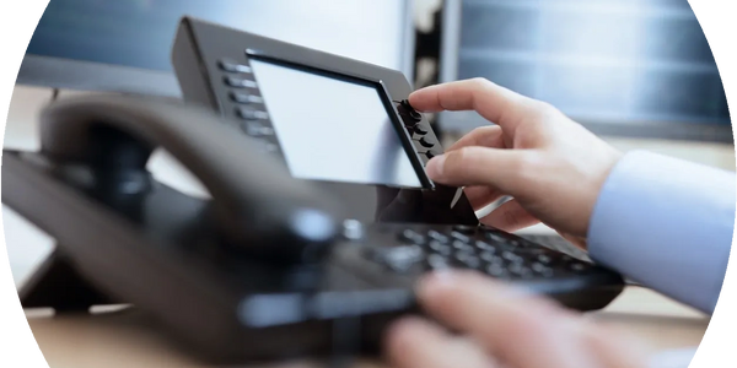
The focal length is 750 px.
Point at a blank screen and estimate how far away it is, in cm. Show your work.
Position in the image: (333, 128)
Edges: (251, 65), (420, 187)
Apparent size = sqrt((420 - 251)**2 + (187 - 65)**2) = 208 px
Real size ~ 13.5 cm
Depth = focal length * real size / apparent size = 750 * 13.5 / 208 = 48.7 cm
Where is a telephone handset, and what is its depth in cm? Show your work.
Position in the image: (210, 157)
Edges: (53, 106), (335, 233)
Apparent size = sqrt((335 - 53)**2 + (233 - 106)**2) = 309 px
Real size ~ 13.4 cm
Depth = focal length * real size / apparent size = 750 * 13.4 / 309 = 32.5 cm
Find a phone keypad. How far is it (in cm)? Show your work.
Position in the image: (475, 253)
Edges: (367, 248), (591, 265)
Apparent size = sqrt((591 - 367)**2 + (265 - 248)**2) = 225 px
Real size ~ 11.8 cm
Depth = focal length * real size / apparent size = 750 * 11.8 / 225 = 39.3 cm
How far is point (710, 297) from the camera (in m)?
0.441
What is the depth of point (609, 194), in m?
0.476
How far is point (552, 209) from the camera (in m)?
0.498
